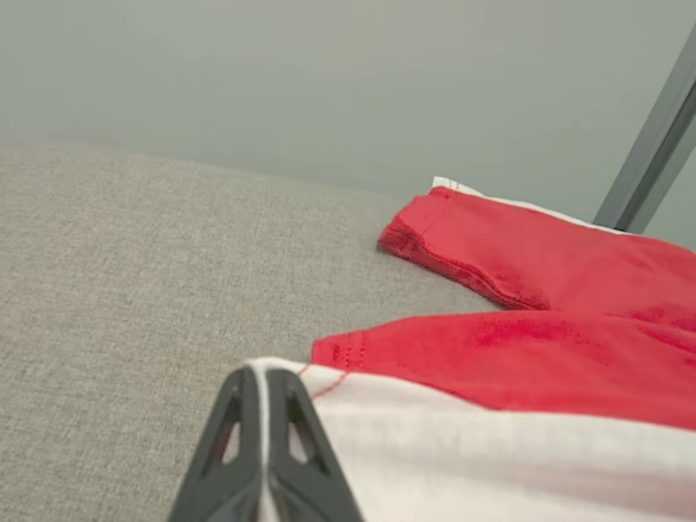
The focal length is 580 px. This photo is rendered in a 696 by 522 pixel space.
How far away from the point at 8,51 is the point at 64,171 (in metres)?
0.376

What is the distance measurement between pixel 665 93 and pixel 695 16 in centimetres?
7.2

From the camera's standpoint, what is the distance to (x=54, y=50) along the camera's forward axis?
61.0 cm

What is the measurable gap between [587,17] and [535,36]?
0.047m

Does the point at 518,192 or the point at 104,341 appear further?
the point at 518,192

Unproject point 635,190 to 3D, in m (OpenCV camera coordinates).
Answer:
(0.322, -0.076, 0.718)

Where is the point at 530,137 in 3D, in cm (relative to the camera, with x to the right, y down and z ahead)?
(19.0, -12.8, 67.2)

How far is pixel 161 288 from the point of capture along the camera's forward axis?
0.241 meters

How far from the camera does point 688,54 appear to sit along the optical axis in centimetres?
63.7

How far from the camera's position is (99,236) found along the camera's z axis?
27.1 cm

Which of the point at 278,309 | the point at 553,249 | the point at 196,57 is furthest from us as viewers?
the point at 196,57

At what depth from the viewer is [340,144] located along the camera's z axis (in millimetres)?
672

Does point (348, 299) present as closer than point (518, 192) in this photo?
Yes

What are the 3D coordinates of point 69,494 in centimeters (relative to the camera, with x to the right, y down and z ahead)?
(-7.8, 6.5, 14.9)

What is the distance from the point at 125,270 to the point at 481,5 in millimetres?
487

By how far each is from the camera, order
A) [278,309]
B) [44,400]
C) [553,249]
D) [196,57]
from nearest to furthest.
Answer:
1. [44,400]
2. [278,309]
3. [553,249]
4. [196,57]

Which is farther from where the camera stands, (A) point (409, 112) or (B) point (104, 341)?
(A) point (409, 112)

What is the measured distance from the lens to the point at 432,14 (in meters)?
0.611

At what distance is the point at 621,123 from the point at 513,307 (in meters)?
0.463

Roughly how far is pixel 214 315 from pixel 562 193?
0.564 metres

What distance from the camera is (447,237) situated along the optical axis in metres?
0.307

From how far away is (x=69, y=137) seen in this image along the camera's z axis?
65.5 cm

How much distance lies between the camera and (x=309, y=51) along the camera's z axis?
624mm
